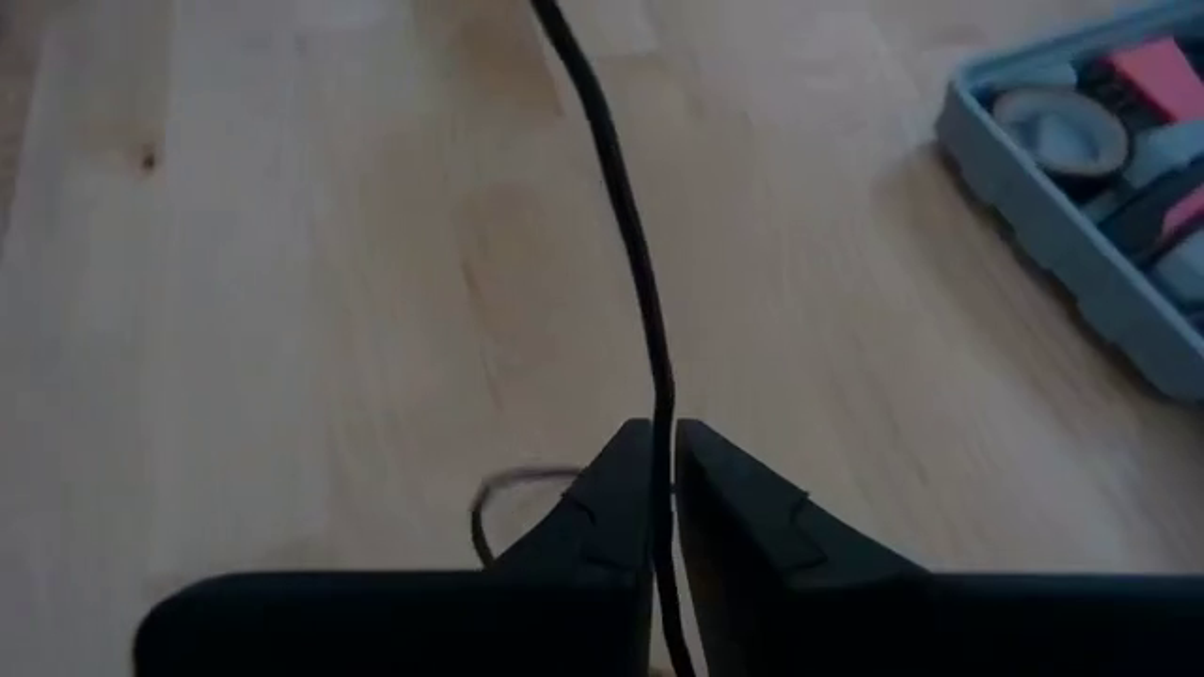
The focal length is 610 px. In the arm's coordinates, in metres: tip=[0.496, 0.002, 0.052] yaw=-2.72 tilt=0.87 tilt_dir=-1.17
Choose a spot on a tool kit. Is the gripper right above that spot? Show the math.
Tool kit: at (1073, 115)
Going straight down, the gripper lands at: (642, 513)
Error right in the image ≈ 0.139 m
Error up in the image ≈ 0.121 m
Image right, in the arm's axes = (cos(yaw), sin(yaw)) = (cos(-2.72), sin(-2.72)) = (-0.912, -0.409)
Image up, in the arm's axes = (-sin(yaw), cos(yaw)) = (0.409, -0.912)
Move = error right × image right + error up × image up = 0.139 × (-0.912, -0.409) + 0.121 × (0.409, -0.912) = (-0.077, -0.167) m
Target = tip + move = (0.496, 0.002) + (-0.077, -0.167) = (0.419, -0.165) m
Distance to move = √((-0.077)² + (-0.167)²) = 0.184 m
Lined up (within 0.02 m)? 0.184 ≥ 0.02, so no
